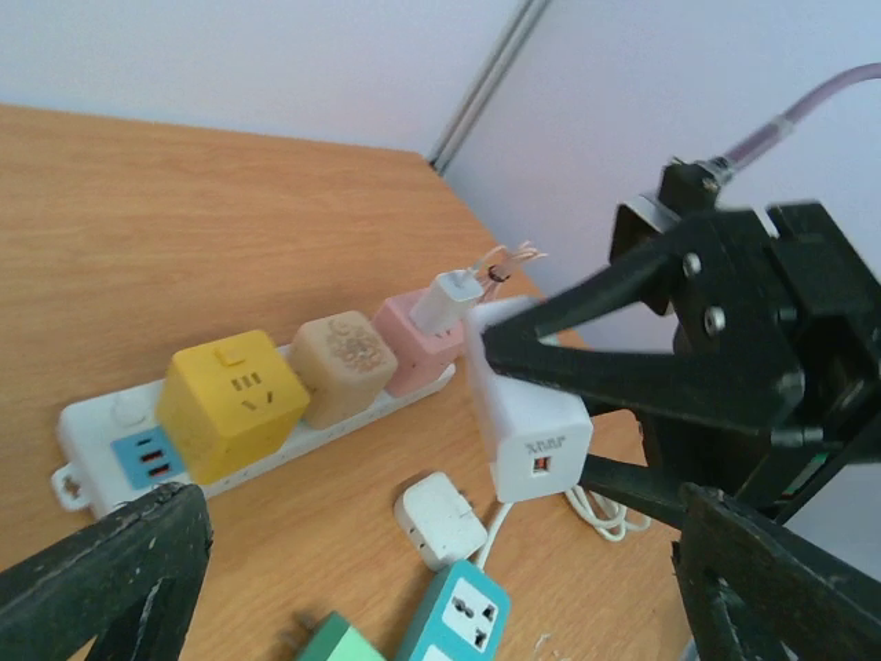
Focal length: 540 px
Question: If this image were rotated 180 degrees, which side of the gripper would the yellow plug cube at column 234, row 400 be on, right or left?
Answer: right

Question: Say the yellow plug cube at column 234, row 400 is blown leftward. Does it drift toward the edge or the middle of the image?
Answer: the edge

